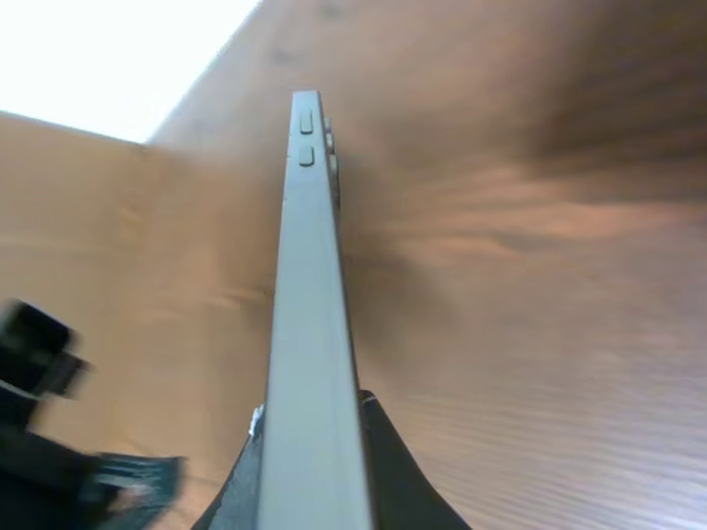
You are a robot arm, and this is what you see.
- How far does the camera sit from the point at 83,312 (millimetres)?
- 769 mm.
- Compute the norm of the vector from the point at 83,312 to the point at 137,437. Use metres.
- 0.229 m.
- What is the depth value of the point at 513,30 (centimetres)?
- 27.1 cm.
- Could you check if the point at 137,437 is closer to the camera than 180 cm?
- Yes.
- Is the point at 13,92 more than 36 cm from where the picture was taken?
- Yes.
